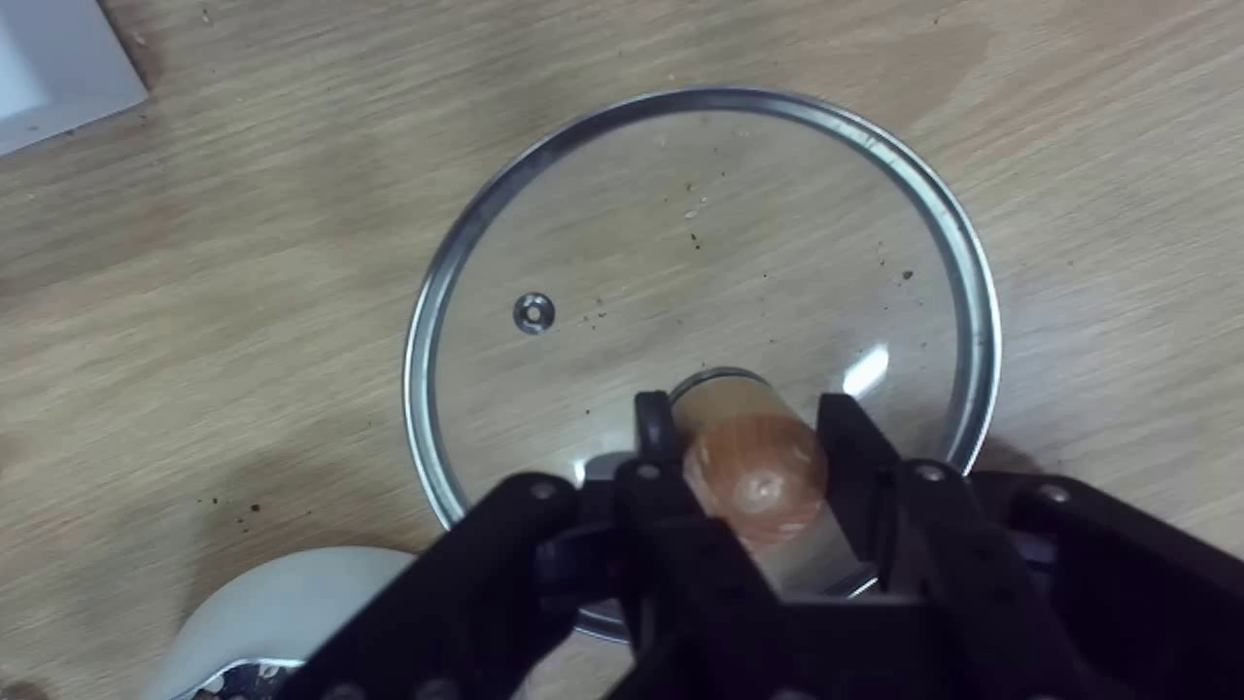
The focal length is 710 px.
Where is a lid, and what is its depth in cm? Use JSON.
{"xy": [719, 231], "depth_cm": 29.4}
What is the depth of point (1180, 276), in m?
0.341
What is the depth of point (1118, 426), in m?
0.363
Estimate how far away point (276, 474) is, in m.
0.295
